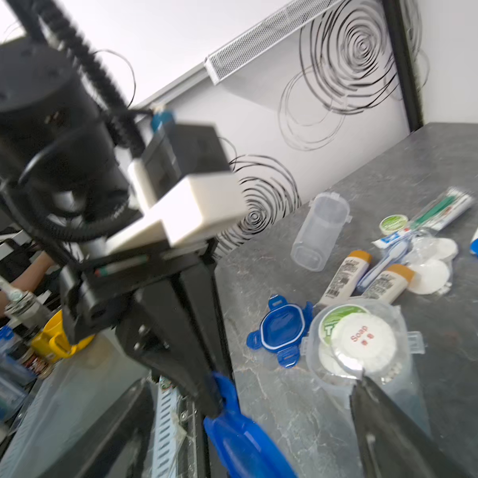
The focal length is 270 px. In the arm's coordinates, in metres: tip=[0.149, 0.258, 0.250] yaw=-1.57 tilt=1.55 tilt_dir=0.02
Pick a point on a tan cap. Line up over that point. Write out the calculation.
Tan cap: at (400, 269)
Spot straight below the gripper: below the picture
Error right in the picture: about 0.125 m
Error up in the picture: about 0.260 m
Picture right, in the arm's axes = (cos(yaw), sin(yaw)) = (cos(-1.57), sin(-1.57)) = (0.001, -1.000)
Picture up, in the arm's axes = (-sin(yaw), cos(yaw)) = (1.000, 0.001)
Move = error right * picture right + error up * picture up = 0.125 * (0.001, -1.000) + 0.260 * (1.000, 0.001) = (0.260, -0.125) m
New position = tip + move = (0.149, 0.258) + (0.260, -0.125) = (0.409, 0.133) m
Length of the move = sqrt(0.260^2 + (-0.125)^2) = 0.288 m
Lined up already (within 0.02 m)? 0.288 >= 0.02, so no
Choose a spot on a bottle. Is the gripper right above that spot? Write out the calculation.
Bottle: at (355, 266)
Spot straight below the gripper: below the picture
Error right in the picture: about 0.073 m
Error up in the picture: about 0.302 m
Picture right, in the arm's axes = (cos(yaw), sin(yaw)) = (cos(-1.57), sin(-1.57)) = (0.001, -1.000)
Picture up, in the arm's axes = (-sin(yaw), cos(yaw)) = (1.000, 0.001)
Move = error right * picture right + error up * picture up = 0.073 * (0.001, -1.000) + 0.302 * (1.000, 0.001) = (0.302, -0.073) m
New position = tip + move = (0.149, 0.258) + (0.302, -0.073) = (0.451, 0.185) m
Length of the move = sqrt(0.302^2 + (-0.073)^2) = 0.311 m
Lined up (within 0.02 m)? 0.311 >= 0.02, so no
